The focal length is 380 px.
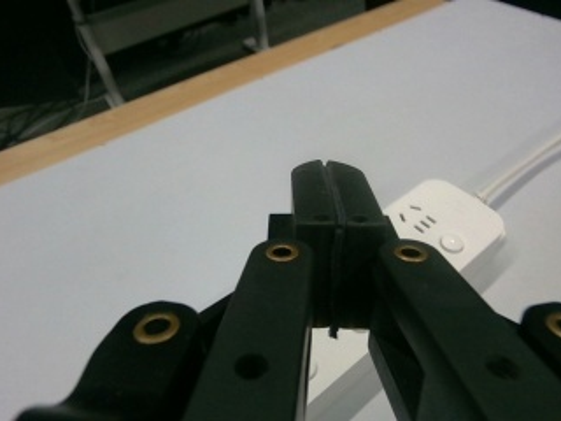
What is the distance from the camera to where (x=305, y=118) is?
16.34 inches

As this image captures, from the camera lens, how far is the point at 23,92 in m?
1.776

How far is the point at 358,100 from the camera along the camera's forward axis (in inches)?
16.87

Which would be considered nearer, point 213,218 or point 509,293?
point 509,293

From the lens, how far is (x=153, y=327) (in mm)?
63

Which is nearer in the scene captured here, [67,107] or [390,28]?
[390,28]

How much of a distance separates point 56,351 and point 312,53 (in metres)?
0.484

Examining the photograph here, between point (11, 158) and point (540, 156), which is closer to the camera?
point (540, 156)

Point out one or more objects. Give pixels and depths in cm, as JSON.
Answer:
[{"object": "power strip", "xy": [442, 225], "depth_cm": 25.8}]

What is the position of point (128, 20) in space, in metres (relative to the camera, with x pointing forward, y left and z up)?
(1.685, 0.665, 0.838)

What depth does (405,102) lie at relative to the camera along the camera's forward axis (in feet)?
1.370

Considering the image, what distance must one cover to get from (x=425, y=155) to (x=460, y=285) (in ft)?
1.028

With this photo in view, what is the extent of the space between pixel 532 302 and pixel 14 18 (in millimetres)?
2050

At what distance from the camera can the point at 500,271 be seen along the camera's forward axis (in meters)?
0.263

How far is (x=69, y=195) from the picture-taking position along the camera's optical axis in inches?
14.41

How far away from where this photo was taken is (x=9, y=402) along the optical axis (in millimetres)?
238

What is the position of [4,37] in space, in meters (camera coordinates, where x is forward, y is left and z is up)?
(1.629, 1.156, 0.726)

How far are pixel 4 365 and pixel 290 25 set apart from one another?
2.367 metres
